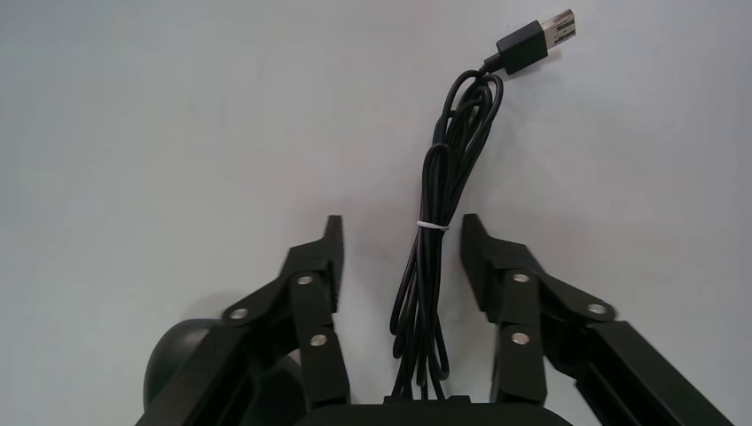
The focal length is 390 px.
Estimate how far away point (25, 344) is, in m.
0.225
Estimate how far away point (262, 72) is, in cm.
20.4
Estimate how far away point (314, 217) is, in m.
0.195
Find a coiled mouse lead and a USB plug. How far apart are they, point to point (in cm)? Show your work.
Coiled mouse lead: at (442, 195), depth ≈ 16.2 cm
USB plug: at (536, 41), depth ≈ 15.8 cm
Difference across the image ≈ 7.4 cm
Depth difference = 16.2 − 15.8 = 0.4 cm
Distance = √(difference across the image² + depth difference²) = √(7.4² + 0.4²) = 7.4 cm
